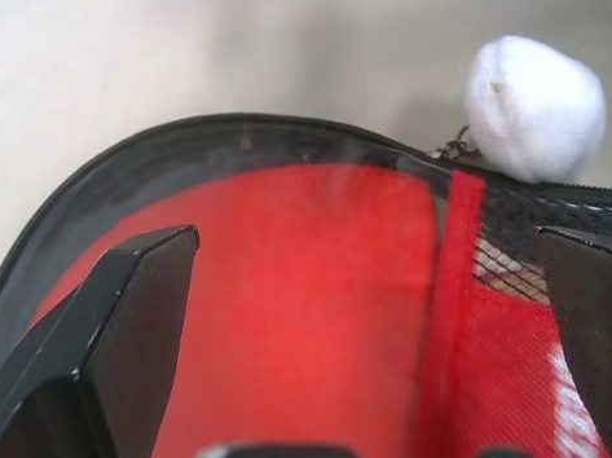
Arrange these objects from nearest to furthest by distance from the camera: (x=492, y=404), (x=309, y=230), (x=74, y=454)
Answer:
(x=74, y=454) < (x=492, y=404) < (x=309, y=230)

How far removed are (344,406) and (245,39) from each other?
20.8 centimetres

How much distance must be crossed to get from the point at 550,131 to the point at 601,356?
9.6cm

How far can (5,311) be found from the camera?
0.190 metres

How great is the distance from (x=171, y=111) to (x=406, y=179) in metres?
0.130

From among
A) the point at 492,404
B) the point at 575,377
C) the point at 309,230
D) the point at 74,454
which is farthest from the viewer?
the point at 309,230

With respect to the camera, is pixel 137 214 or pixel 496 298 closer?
pixel 496 298

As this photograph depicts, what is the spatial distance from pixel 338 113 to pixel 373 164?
50 millimetres

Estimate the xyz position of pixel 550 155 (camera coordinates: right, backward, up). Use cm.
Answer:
(7.8, -15.8, 2.3)

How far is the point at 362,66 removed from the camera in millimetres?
251

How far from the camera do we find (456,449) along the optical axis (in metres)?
0.132

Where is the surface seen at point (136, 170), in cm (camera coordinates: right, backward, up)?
(-7.0, -21.3, 2.5)

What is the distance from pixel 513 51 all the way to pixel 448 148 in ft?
0.170

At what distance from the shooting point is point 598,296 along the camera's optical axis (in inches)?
3.16

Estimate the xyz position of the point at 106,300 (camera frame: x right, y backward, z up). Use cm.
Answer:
(-2.6, -6.9, -0.9)

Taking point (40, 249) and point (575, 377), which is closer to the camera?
point (575, 377)

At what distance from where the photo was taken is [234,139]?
0.215 m

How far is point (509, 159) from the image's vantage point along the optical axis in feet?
0.538

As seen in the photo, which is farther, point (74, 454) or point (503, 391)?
point (503, 391)

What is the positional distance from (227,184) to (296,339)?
7.2cm

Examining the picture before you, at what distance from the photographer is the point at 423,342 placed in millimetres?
155

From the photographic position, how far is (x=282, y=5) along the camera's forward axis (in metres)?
0.292

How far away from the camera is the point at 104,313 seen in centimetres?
6.7
